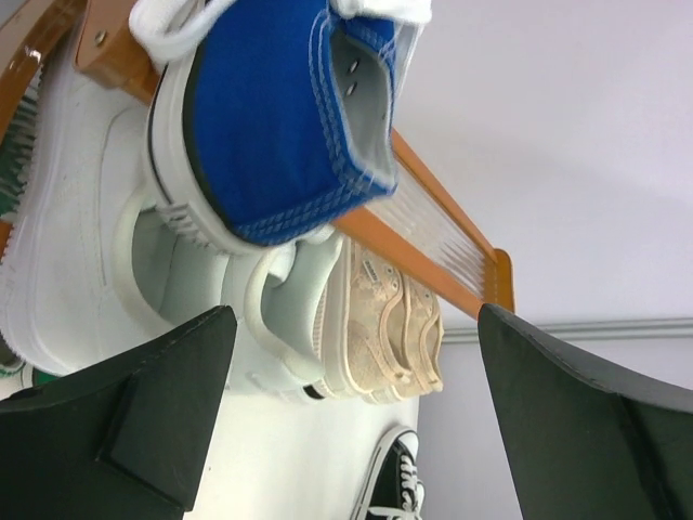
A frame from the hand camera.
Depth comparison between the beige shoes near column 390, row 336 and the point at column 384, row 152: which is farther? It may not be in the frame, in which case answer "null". the beige shoes near column 390, row 336
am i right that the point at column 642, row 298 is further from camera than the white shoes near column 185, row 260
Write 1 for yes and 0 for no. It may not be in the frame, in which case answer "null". 1
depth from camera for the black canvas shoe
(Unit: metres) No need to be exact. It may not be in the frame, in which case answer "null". around 0.73m
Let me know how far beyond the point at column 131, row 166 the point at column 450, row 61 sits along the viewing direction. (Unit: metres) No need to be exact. around 0.19m
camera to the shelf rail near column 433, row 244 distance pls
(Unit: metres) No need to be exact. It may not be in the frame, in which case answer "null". around 0.37m
